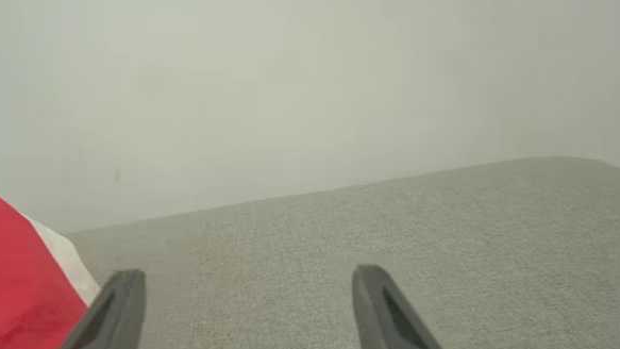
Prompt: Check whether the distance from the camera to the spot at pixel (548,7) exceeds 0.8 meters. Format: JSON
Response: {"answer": false}

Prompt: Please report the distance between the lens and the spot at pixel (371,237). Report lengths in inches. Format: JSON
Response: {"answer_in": 14.8}

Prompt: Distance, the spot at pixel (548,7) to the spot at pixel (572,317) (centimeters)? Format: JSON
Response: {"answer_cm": 42.9}

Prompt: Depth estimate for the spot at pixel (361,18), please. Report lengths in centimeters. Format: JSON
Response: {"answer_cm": 58.1}

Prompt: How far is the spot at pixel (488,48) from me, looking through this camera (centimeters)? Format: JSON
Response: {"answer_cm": 61.1}

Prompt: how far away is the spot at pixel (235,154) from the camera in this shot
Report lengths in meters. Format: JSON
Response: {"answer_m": 0.609}

